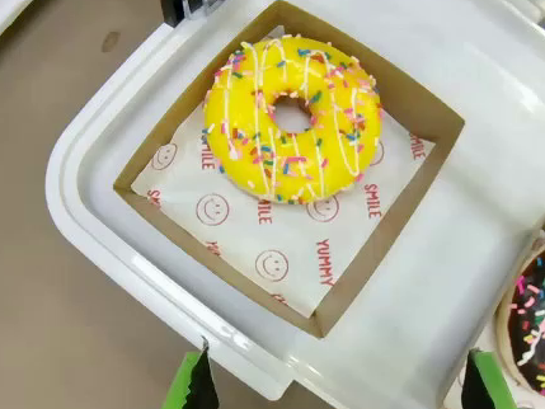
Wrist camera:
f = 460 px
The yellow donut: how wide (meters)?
0.090 meters

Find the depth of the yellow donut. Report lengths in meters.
0.220 meters

